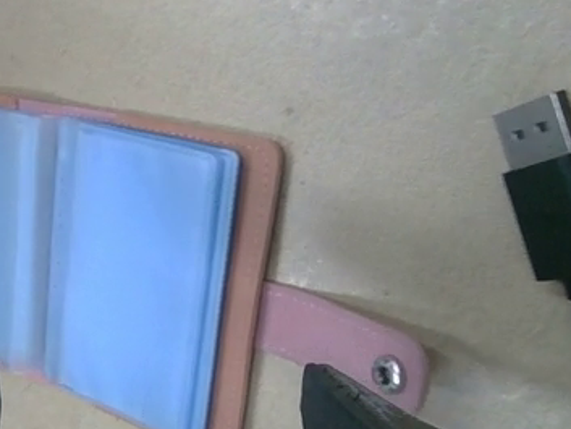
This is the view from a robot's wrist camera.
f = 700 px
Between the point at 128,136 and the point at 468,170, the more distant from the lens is the point at 128,136.
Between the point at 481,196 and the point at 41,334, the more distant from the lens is the point at 41,334.
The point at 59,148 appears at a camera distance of 23.1 centimeters.
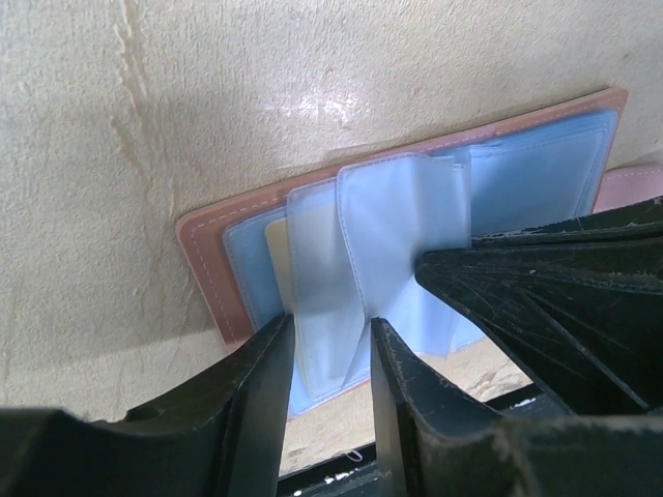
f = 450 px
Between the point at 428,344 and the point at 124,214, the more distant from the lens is the point at 428,344.
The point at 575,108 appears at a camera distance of 15.0 centimeters.
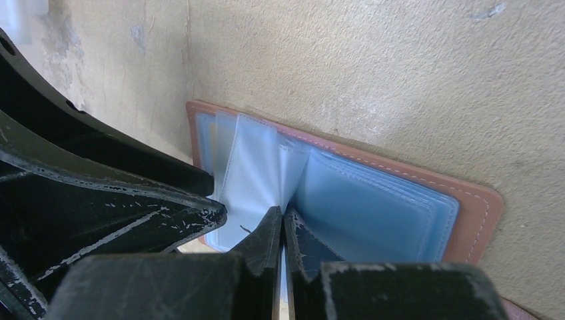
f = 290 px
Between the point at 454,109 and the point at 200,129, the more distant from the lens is the point at 200,129.
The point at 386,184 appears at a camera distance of 10.8 centimeters.
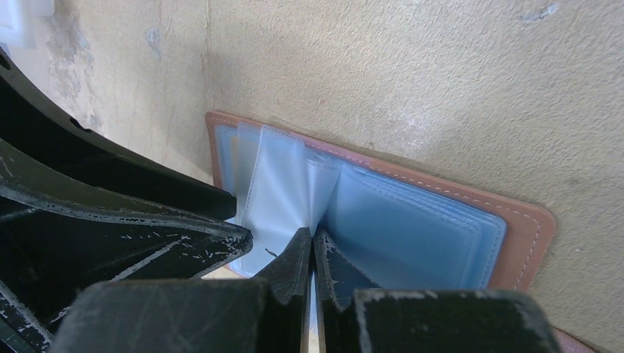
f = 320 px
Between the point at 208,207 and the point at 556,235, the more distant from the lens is the point at 208,207.
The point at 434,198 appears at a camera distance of 10.7 centimeters.
